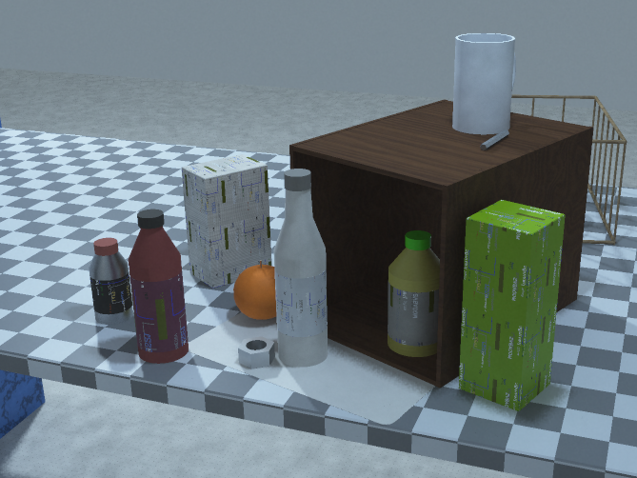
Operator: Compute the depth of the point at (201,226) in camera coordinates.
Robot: 124.2 centimetres.
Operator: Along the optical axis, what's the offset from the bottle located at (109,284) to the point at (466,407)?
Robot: -17.8 centimetres.
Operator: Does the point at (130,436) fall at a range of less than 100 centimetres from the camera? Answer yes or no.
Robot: No.
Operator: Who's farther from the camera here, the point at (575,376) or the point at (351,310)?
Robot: The point at (351,310).
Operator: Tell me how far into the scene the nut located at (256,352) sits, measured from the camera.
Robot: 104.5 centimetres.
